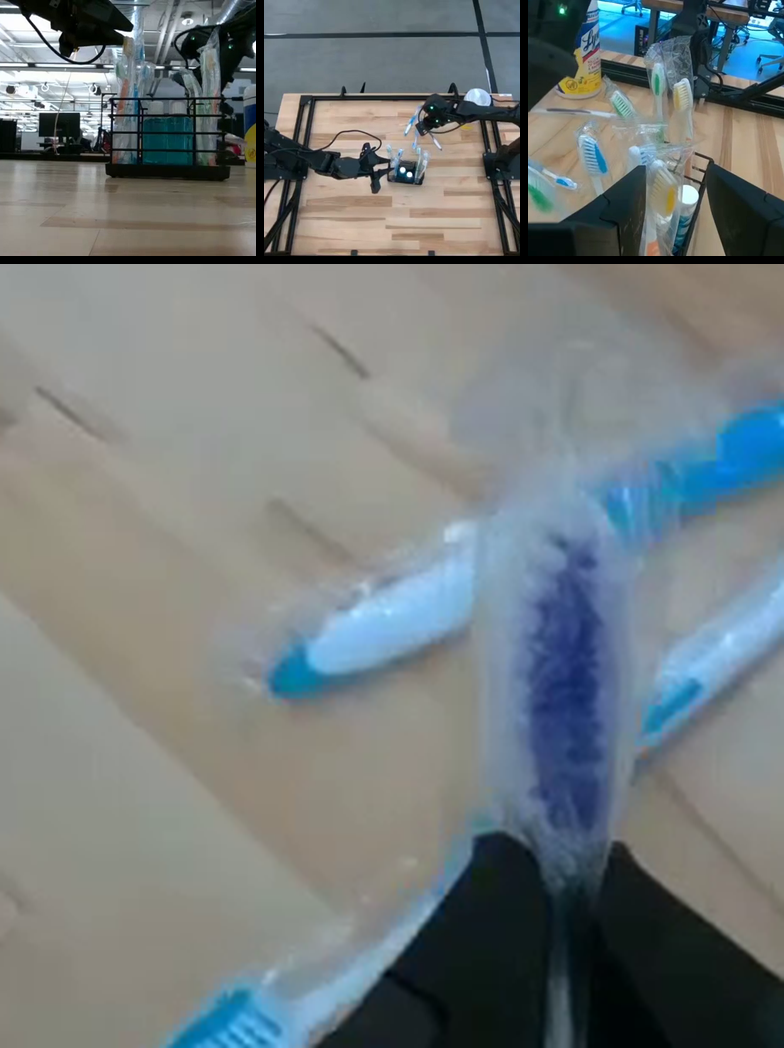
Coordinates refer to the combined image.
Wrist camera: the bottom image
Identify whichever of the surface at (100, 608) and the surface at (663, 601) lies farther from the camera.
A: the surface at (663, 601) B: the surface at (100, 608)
B
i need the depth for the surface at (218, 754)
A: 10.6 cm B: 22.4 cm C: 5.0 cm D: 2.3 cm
B
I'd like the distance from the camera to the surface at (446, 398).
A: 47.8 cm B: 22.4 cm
B
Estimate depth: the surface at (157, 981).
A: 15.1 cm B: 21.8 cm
B
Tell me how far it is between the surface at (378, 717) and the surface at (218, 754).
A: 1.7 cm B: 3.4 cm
B
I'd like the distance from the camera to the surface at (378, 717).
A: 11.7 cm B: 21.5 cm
B
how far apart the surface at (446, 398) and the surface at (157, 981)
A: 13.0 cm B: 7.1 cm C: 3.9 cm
A
